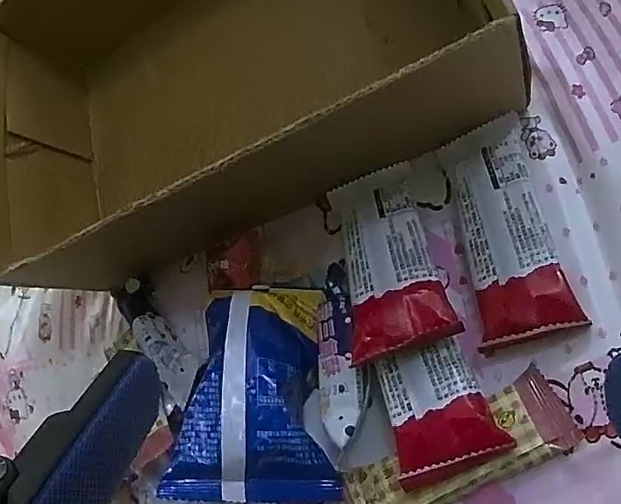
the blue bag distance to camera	21.3 centimeters
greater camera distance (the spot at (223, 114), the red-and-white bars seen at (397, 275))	the spot at (223, 114)
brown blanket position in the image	not in view
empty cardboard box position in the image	(266, 74)
